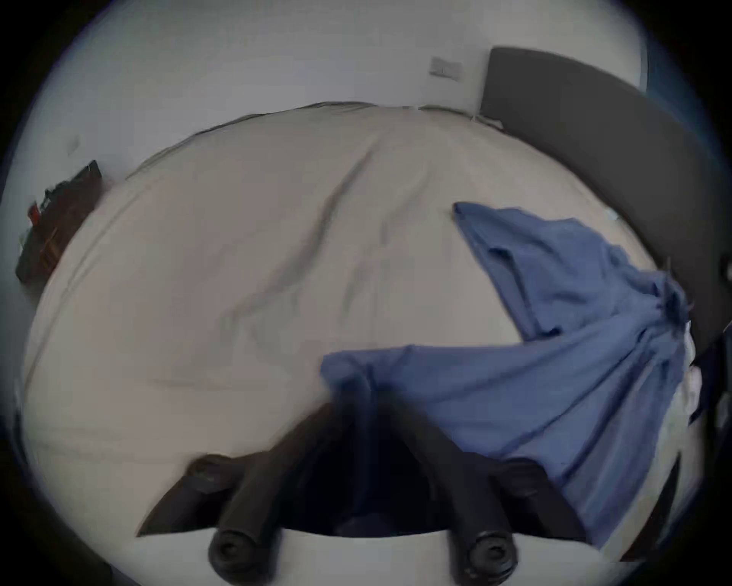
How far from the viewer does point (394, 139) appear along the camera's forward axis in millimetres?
356

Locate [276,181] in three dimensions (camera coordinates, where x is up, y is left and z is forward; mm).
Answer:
(141, 112, 235)

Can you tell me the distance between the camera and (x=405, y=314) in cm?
13.3

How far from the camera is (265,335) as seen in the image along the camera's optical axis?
0.393 ft

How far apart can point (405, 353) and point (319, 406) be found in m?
0.054

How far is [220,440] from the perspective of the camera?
81 mm

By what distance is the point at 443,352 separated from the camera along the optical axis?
11.6cm

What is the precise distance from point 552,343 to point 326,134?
50.1 cm

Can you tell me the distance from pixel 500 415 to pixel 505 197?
274mm

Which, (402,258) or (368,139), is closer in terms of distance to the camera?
(402,258)

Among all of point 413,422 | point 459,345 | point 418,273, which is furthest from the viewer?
point 418,273

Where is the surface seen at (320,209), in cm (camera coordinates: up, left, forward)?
(8.1, 4.4, 19.5)

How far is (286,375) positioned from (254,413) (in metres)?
0.028

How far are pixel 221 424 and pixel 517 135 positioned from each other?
1255 mm

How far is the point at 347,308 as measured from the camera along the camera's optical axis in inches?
5.26

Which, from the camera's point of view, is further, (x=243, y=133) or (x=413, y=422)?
(x=243, y=133)

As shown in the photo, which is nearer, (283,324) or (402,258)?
(283,324)

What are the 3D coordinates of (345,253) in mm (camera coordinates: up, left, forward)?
(30, 16, 161)

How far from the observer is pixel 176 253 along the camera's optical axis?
0.160 meters

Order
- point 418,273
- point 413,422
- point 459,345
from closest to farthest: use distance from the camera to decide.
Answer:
1. point 413,422
2. point 459,345
3. point 418,273

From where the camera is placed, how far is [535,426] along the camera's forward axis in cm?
8.8

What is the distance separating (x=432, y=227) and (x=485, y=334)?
0.106 meters

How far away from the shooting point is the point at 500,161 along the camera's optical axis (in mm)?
351
